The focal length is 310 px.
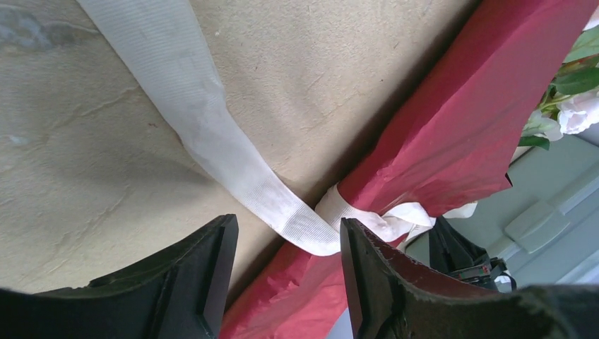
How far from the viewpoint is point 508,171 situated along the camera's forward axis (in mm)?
585

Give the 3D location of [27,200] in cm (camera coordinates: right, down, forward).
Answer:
(-9.7, 1.0, 10.7)

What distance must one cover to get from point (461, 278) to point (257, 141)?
0.353m

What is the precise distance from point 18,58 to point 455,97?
6.89 inches

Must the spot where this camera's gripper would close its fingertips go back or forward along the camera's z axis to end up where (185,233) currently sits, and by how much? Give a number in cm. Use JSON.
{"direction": "forward", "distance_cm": 2.4}

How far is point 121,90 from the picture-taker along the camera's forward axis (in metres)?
0.098

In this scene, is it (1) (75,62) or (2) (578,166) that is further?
(2) (578,166)

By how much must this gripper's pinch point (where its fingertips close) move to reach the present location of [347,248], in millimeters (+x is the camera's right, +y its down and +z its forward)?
(25, 7, -26)

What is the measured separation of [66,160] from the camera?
104 mm

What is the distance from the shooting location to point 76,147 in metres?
0.103

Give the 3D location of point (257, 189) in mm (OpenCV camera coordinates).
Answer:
(-24, 10, 163)

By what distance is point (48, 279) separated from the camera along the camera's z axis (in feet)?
0.455

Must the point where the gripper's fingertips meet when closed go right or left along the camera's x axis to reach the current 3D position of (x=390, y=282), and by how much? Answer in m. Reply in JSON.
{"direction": "right", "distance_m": 0.027}

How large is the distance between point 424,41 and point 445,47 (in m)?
0.024

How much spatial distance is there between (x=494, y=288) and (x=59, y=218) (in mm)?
449

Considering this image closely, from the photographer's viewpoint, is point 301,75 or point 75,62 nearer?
point 75,62

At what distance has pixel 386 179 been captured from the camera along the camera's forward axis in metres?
0.180

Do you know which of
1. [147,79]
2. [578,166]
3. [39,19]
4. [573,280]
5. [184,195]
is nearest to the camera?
[39,19]

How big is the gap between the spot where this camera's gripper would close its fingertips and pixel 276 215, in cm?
3.0

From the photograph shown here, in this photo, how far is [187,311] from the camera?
0.274ft

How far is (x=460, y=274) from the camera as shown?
1.258ft

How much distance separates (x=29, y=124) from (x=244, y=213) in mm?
117

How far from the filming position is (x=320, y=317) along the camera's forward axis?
32.6cm

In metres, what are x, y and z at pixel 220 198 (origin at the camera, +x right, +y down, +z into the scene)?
(-0.046, 0.015, 0.167)

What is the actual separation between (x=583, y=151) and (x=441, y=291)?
699 mm

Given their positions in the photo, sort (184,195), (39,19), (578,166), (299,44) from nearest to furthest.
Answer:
(39,19), (299,44), (184,195), (578,166)

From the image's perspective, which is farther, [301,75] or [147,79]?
[301,75]
